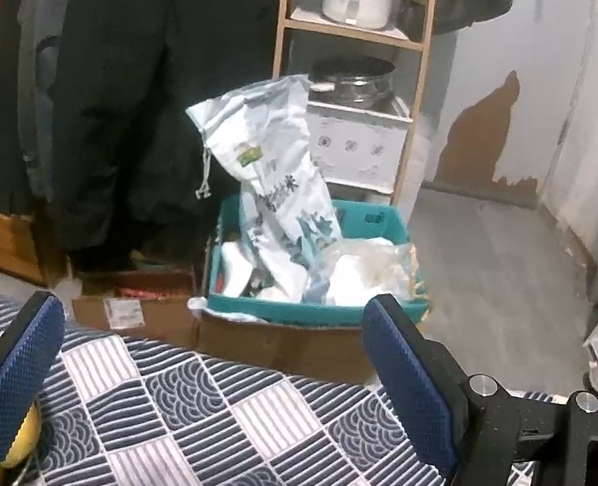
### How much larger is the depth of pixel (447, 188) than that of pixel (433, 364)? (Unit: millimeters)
1671 mm

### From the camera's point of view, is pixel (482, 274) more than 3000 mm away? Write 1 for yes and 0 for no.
0

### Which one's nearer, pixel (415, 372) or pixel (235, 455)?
Pixel (415, 372)

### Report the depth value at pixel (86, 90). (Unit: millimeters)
509 mm

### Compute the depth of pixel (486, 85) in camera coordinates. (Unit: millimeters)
1470 mm

